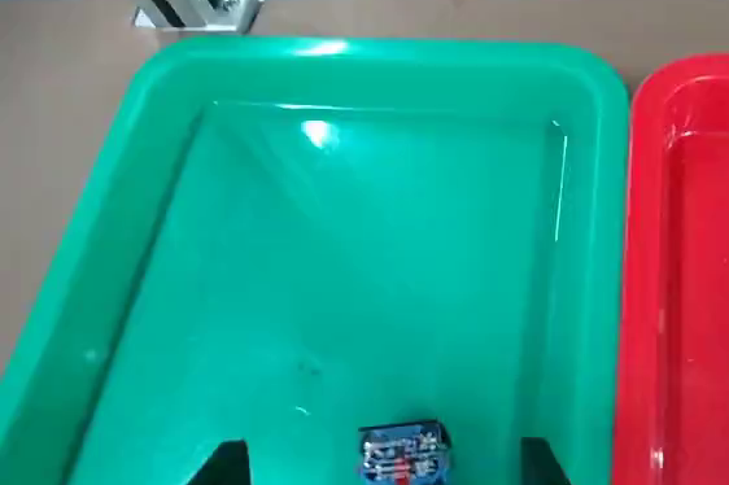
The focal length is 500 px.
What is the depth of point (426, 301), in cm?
23.9
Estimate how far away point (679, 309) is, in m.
0.220
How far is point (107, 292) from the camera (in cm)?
25.5
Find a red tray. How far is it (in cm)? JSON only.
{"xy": [721, 433], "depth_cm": 20.2}
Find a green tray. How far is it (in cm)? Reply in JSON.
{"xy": [330, 237], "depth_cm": 25.9}
